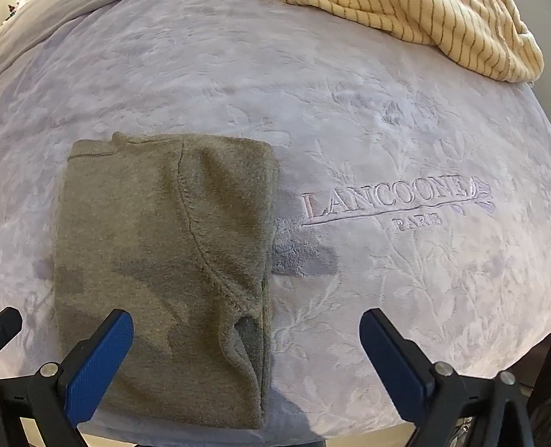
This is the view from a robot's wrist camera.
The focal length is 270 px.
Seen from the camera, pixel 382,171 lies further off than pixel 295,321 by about 5.3 centimeters.
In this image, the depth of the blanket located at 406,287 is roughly 23.6 centimeters.
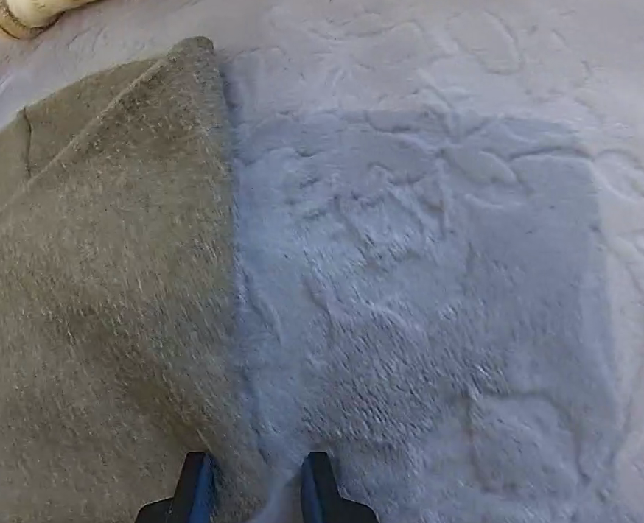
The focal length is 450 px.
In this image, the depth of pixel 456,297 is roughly 10.5 centimeters.
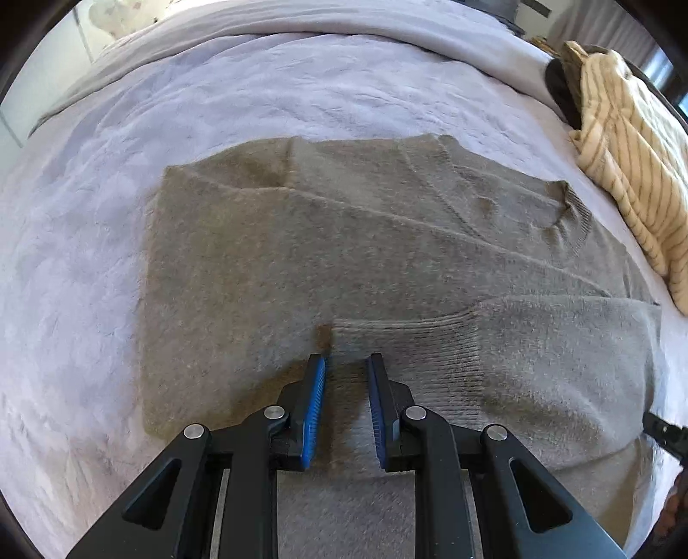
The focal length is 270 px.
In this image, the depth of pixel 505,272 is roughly 13.6 centimeters.
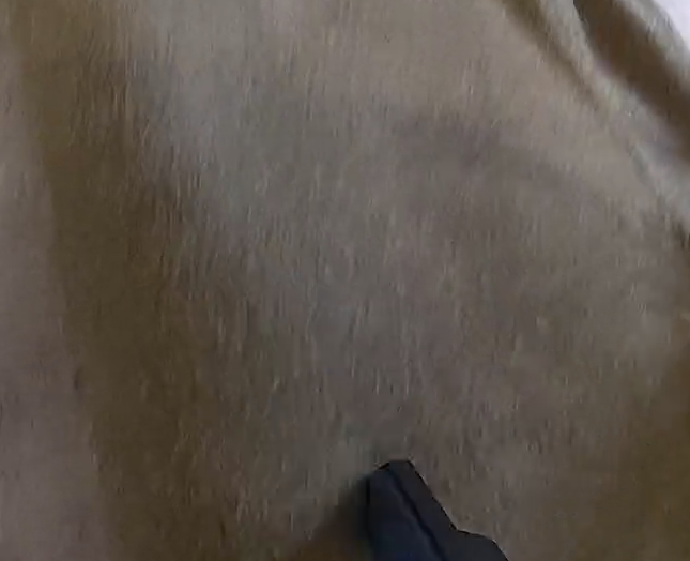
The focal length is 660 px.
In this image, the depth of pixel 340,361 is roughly 14.5 centimeters.
